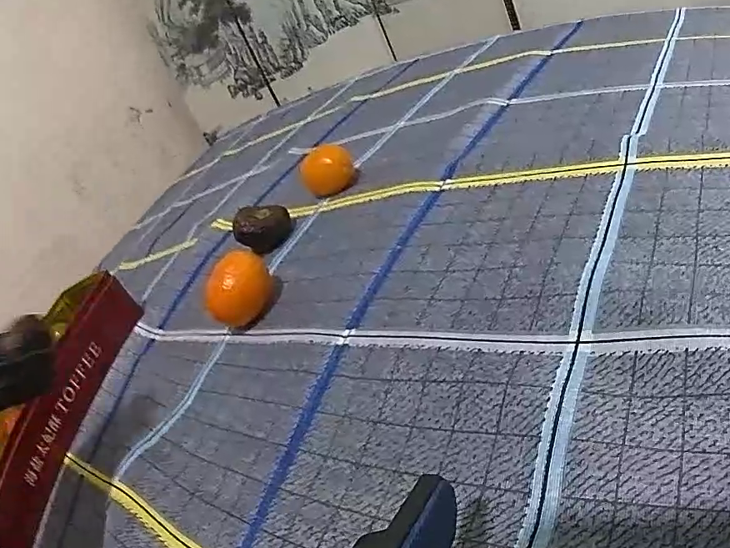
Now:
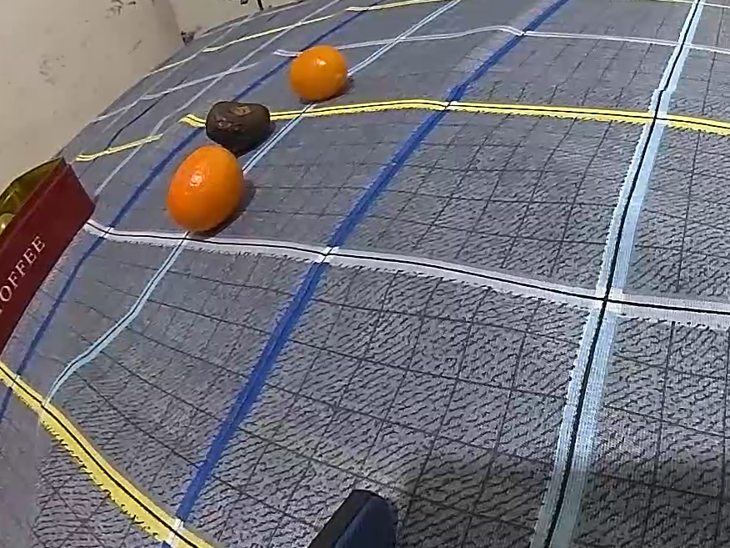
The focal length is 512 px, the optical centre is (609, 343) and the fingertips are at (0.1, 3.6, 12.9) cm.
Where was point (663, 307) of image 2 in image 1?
[627, 339]
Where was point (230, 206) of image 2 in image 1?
[261, 302]
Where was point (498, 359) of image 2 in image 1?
[485, 410]
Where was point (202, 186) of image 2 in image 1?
[234, 288]
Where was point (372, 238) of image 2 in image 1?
[382, 318]
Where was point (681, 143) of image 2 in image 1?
[650, 183]
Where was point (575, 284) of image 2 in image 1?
[551, 332]
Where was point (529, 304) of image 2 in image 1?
[511, 359]
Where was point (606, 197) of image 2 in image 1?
[580, 249]
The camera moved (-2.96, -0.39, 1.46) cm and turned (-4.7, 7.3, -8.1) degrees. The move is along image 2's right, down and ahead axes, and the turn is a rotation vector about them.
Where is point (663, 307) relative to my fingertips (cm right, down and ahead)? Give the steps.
In image 1: (627, 339)
Lens distortion: small
Without the rotation = (627, 339) rotated by (4.7, -7.3, 8.1) degrees = (565, 295)
Disparity in x = 565 − 663 = -98 px
Pixels from centre = 565 − 609 = -44 px
Depth = (focal length × move right − pixels from centre × move ahead) / disparity = (512 × (-2.96) − (-44) × 1.46) / (-98) = (-1515.52 − (-64.24)) / (-98) = -1451.28 / (-98) = 14.8 cm
Right of the camera = (x − centre x) × depth / focal length = (663 − 609) × 14.8 / 512 = 1.6 cm
Down from the camera = (y − centre y) × depth / focal length = (307 − 343) × 14.8 / 512 = -1.0 cm
From the fingertips = (right, down, depth) − fingertips = (1.6, -1.0, 14.8) − (0.1, 3.6, 12.9) = (1.5, -4.6, 1.9) cm
If I closed now, would that point be between the fingertips? no
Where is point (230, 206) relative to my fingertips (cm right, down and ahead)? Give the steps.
In image 1: (261, 302)
Lens distortion: too large to triangulate
Depth ≈ 17.3 cm
Right of the camera ≈ -16.7 cm
Down from the camera ≈ -6.0 cm
From the fingertips = (right, down, depth) − fingertips = (-16.7, -6.0, 17.3) − (0.1, 3.6, 12.9) = (-16.8, -9.6, 4.4) cm
If I closed now, would that point be between the fingertips? no
